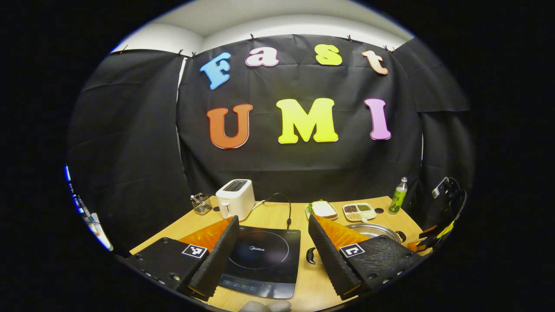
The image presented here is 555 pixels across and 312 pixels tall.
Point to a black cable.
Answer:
(289, 221)

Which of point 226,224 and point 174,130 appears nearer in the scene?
point 226,224

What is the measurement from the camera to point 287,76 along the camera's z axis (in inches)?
27.93

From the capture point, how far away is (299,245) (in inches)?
13.42

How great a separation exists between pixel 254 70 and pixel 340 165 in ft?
2.792

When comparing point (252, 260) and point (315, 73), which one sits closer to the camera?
point (252, 260)

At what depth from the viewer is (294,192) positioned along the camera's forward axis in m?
0.769

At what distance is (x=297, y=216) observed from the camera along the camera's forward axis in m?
0.569

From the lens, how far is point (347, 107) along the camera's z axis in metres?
0.683

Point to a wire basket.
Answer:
(200, 203)

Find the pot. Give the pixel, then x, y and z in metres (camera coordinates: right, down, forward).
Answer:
(375, 229), at (0.331, 0.275, 0.316)

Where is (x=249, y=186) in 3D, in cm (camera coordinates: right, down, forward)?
(-13.1, 15.3, 64.2)

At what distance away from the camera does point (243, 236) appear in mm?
383

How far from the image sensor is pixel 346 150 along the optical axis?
0.706 m

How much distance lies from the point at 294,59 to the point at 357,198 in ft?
3.599

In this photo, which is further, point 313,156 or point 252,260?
point 313,156

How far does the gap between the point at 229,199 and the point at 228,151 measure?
1.248 feet

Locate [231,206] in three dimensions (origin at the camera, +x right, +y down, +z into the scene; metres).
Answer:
(-0.185, 0.223, 0.516)

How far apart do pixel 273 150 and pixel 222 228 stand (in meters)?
0.673

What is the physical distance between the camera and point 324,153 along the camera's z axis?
731 millimetres
